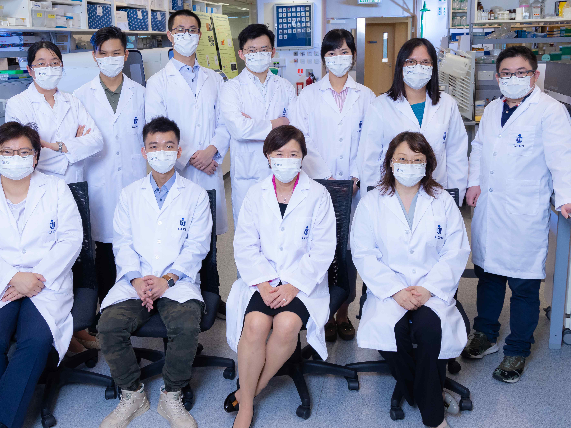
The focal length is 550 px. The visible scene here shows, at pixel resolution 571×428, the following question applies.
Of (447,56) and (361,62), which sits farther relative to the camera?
(361,62)

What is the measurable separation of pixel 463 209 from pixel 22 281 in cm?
378

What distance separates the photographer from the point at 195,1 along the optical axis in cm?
935

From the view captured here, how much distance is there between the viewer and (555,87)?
262 cm

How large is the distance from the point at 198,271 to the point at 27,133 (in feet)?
2.66

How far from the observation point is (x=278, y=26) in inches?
372

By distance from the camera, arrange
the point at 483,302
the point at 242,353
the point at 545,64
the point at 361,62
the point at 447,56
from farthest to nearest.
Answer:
the point at 361,62
the point at 447,56
the point at 545,64
the point at 483,302
the point at 242,353

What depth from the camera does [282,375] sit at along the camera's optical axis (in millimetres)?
2196

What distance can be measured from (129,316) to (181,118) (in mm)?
1051

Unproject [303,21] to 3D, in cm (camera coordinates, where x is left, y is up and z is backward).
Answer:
(-30, 321, -922)

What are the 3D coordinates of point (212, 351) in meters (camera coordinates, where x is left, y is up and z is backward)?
(0.33, -0.62, -2.49)

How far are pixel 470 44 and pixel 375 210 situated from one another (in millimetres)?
3146

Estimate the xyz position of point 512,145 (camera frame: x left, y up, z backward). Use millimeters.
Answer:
(-875, 265, -2197)

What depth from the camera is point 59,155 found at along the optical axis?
7.54 ft

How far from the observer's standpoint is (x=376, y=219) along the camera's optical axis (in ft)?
6.73

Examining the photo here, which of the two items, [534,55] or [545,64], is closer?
[534,55]

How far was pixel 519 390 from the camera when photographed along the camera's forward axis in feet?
7.19

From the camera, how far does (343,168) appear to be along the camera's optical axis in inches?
101

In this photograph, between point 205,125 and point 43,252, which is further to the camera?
point 205,125

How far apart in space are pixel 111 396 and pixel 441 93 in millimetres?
1809

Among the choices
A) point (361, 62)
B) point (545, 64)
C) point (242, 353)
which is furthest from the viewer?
point (361, 62)

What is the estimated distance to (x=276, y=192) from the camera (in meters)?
2.11

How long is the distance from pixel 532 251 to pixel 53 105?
6.88 ft
